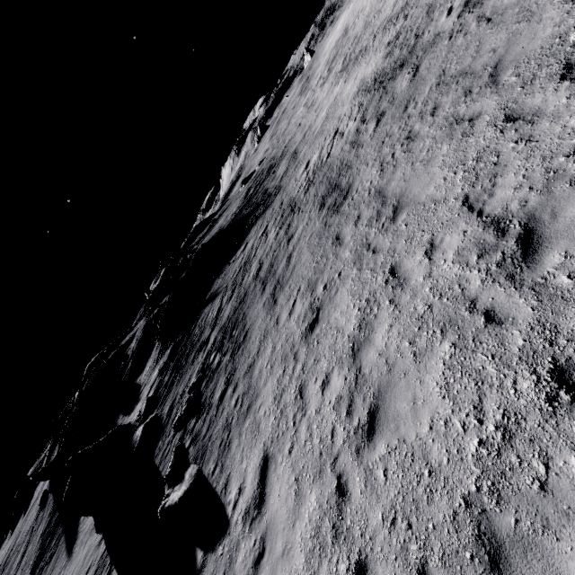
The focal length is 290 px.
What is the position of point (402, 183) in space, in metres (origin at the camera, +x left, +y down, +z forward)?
(-3.55, -3.19, 8.84)

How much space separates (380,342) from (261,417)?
498 cm

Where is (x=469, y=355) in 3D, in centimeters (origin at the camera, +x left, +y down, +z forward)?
(-294, 110, 464)

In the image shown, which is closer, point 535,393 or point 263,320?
point 535,393

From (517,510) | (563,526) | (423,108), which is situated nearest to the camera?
(563,526)

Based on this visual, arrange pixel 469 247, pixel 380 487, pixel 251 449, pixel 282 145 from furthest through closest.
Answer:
pixel 282 145, pixel 251 449, pixel 469 247, pixel 380 487

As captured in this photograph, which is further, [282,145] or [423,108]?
[282,145]

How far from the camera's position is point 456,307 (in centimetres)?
525

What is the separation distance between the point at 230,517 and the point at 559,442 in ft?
26.8

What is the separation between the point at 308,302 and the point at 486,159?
635 cm

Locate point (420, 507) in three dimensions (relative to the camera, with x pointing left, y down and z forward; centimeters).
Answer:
(-194, 320, 418)

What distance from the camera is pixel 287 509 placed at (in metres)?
6.43

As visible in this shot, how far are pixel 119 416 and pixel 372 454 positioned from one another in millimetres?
29705

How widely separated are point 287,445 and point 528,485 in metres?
5.36

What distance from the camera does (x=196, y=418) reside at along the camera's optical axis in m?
13.6

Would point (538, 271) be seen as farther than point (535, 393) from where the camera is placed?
Yes

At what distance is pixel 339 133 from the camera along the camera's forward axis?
59.1 feet

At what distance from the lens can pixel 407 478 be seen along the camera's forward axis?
4539mm

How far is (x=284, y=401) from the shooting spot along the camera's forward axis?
339 inches

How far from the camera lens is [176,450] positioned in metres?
13.1

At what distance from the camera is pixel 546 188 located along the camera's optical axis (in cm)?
489

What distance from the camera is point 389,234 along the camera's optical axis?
8.17m

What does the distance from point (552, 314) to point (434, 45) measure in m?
13.1
